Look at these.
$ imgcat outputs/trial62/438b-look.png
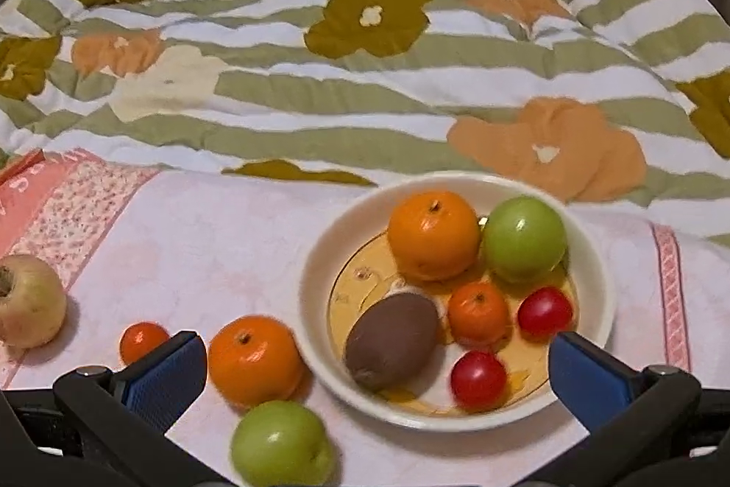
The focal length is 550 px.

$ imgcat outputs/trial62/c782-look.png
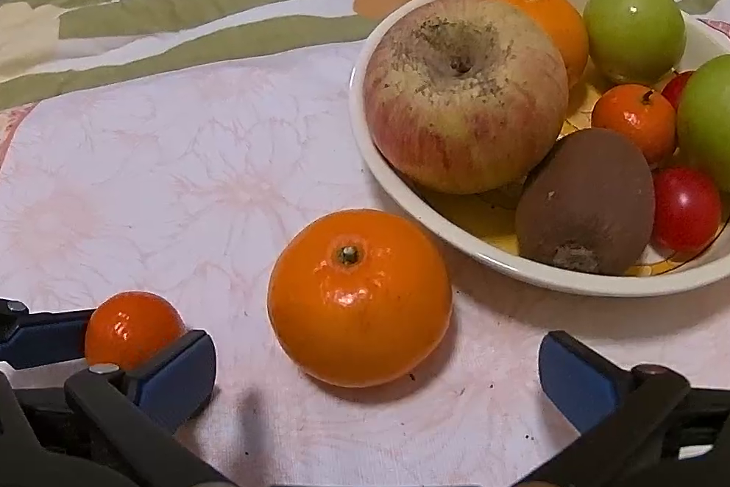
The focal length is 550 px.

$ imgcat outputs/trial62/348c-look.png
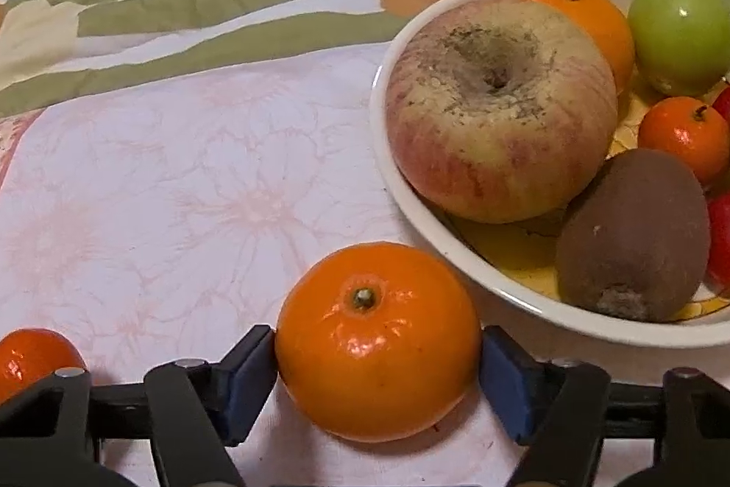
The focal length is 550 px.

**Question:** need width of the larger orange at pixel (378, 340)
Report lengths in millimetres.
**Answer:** Roughly 54 mm

